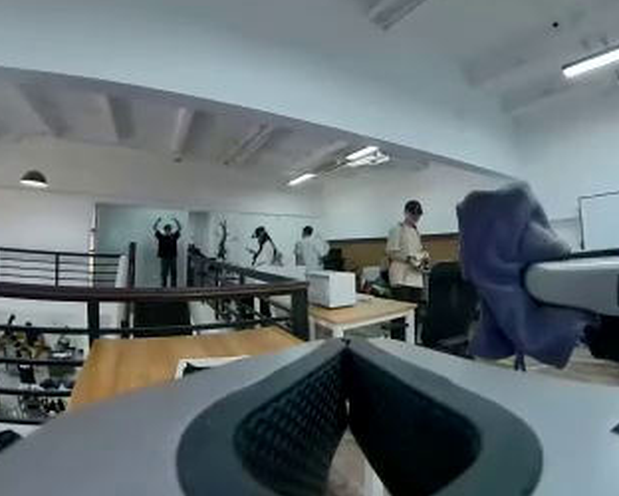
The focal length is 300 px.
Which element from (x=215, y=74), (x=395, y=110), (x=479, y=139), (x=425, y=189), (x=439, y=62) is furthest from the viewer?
(x=425, y=189)

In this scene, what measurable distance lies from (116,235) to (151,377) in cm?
680.5

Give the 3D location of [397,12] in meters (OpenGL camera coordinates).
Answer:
(0.799, 2.169, -2.171)

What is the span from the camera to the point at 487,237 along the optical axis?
18.1 centimetres

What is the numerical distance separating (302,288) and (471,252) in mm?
1880

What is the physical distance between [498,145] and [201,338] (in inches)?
156.82

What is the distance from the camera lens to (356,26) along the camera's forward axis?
88.33 inches

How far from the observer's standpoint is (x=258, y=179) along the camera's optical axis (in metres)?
6.91

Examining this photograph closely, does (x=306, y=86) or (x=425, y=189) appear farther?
(x=425, y=189)

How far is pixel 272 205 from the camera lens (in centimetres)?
698.4

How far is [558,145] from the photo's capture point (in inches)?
123.64

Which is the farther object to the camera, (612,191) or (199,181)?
(199,181)

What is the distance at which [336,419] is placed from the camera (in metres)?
0.11

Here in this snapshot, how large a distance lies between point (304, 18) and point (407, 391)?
8.848 ft

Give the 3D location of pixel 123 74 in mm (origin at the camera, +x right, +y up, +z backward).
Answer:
(-1101, 951, -1413)

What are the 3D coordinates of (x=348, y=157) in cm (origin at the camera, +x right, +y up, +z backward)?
(69.3, 163.0, -520.8)

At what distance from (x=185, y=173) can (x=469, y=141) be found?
5.93 m

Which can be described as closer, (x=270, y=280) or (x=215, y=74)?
(x=215, y=74)

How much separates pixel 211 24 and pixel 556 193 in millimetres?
4436

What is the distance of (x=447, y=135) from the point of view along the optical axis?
9.145 feet

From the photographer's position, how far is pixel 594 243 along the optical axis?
2.81m

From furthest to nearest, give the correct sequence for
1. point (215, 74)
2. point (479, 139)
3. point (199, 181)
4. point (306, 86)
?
point (199, 181)
point (479, 139)
point (306, 86)
point (215, 74)

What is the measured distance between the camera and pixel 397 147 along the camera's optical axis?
2500mm
